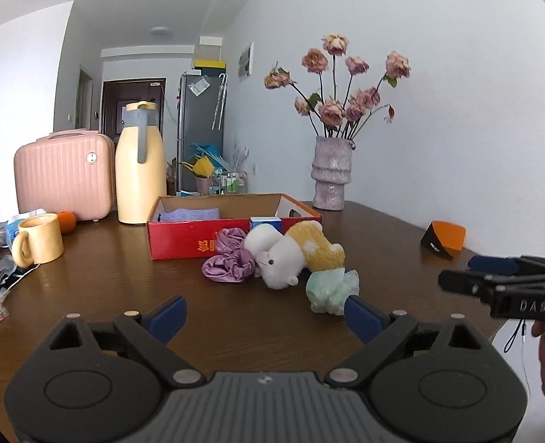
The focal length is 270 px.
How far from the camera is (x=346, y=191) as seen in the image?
44.44 inches

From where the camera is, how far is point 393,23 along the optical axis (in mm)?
717

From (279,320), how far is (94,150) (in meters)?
0.606

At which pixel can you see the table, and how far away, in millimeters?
(107, 279), 362 millimeters

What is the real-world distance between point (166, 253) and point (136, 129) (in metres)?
0.338

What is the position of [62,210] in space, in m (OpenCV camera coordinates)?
(-0.558, -0.037, 0.554)

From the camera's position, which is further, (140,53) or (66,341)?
(140,53)

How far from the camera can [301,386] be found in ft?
0.179

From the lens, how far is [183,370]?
0.060 m

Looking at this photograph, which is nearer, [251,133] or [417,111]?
[417,111]

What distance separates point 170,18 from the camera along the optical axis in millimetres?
2629

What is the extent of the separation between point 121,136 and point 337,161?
0.637 m

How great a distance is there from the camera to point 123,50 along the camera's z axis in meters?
3.367

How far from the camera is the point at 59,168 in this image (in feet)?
1.712

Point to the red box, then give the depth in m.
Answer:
[182,240], 0.445 m

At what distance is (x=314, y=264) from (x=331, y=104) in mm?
466

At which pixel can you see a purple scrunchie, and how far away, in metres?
(225,263), 0.393 metres

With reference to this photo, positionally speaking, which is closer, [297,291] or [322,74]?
[297,291]

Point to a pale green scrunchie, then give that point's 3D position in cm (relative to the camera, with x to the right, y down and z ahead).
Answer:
(331, 290), at (7.1, 8.1, 30.7)

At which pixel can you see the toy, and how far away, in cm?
[286, 259], 36.9 cm

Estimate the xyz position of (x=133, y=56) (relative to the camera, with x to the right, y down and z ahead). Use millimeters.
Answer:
(-2406, -2918, 3579)

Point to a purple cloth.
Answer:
(189, 215)

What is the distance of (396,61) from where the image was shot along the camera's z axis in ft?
1.962
